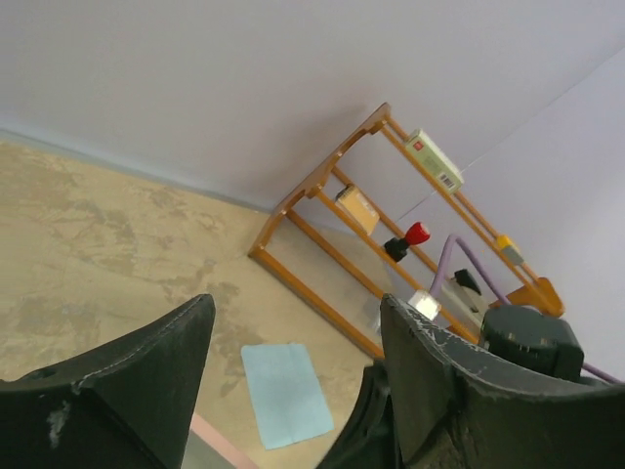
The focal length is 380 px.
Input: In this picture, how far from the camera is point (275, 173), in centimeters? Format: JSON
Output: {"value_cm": 71.8}
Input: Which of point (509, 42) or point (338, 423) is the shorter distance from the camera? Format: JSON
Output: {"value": "point (338, 423)"}
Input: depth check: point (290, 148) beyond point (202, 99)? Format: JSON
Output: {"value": true}
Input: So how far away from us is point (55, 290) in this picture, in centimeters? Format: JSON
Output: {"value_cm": 39.6}
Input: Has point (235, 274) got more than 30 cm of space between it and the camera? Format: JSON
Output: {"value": true}
